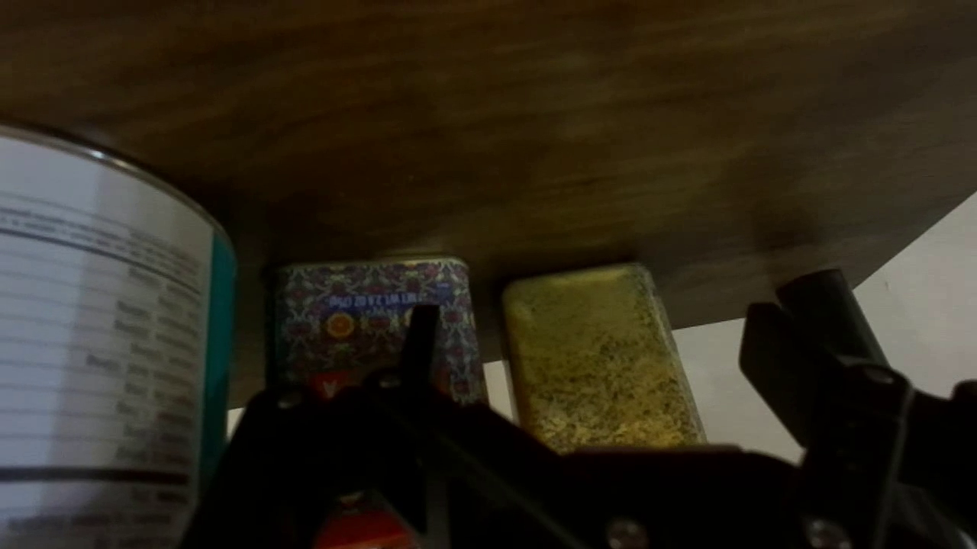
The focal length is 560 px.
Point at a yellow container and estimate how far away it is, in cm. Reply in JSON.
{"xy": [598, 376], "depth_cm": 18.3}
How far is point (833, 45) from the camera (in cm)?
12.7
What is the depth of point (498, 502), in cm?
8.2
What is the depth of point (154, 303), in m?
0.113
